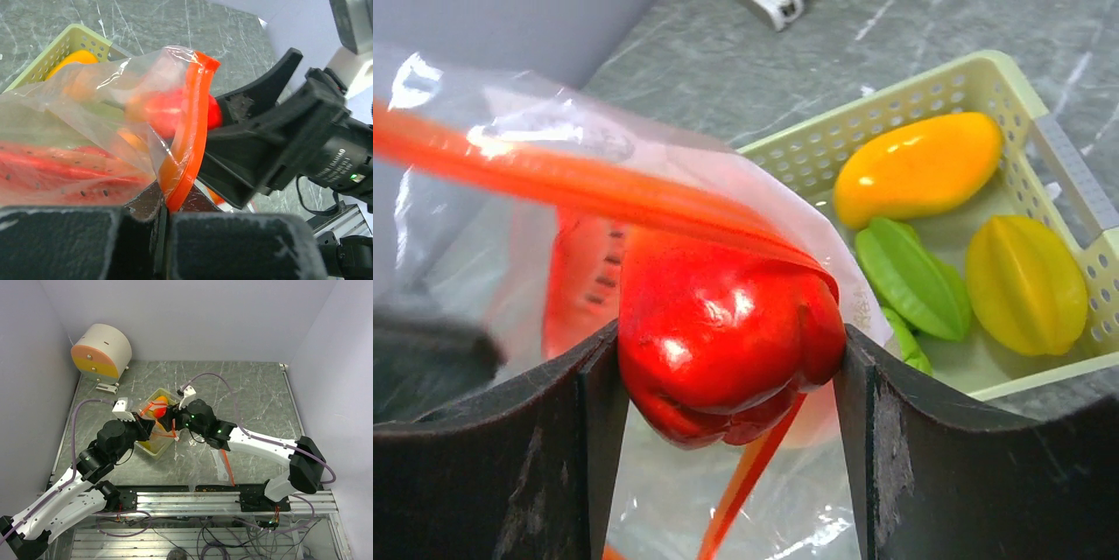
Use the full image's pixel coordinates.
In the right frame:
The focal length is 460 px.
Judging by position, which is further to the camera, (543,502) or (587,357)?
(587,357)

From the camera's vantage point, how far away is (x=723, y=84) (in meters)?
0.478

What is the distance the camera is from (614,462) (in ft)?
0.326

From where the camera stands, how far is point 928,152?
1.033 ft

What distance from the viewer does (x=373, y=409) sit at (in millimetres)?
116

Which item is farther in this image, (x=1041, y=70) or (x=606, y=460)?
(x=1041, y=70)

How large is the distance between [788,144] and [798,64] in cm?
16.9

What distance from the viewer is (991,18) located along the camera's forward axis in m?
0.399

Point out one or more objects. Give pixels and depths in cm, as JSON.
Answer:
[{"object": "holey tray", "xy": [933, 87], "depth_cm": 31.3}, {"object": "smooth mango", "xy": [916, 170], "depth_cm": 31.8}]

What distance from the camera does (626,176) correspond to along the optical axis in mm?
102

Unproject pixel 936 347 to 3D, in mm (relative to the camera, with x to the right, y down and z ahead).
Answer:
(125, 48, 314)

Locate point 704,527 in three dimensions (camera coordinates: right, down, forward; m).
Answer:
(-0.036, 0.181, 0.331)

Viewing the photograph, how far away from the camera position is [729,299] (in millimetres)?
110

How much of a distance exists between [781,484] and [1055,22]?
1.408 feet

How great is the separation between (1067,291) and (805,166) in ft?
0.637

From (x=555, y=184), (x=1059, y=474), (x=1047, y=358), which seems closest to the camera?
(x=1059, y=474)

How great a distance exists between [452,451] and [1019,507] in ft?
0.182

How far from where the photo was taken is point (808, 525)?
309 millimetres
